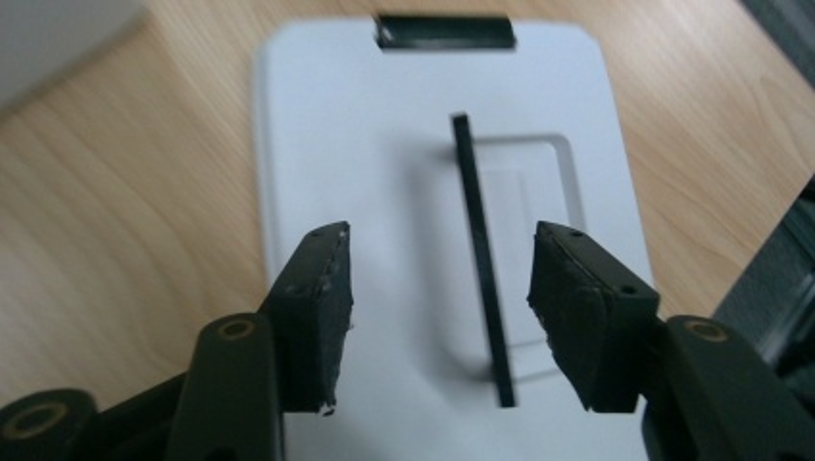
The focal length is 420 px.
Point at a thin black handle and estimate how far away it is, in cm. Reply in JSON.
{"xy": [479, 252], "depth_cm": 15.6}
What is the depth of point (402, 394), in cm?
16.9
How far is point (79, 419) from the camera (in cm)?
5.3
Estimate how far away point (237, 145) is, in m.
0.20
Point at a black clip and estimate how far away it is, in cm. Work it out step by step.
Pixel: (443, 31)
Endpoints: (377, 32), (512, 32)
Span in the image = 512 - 377 = 135 px
Actual span ~ 6.8 cm
Depth = focal length * actual span / span in the image = 420 * 6.8 / 135 = 21.2 cm
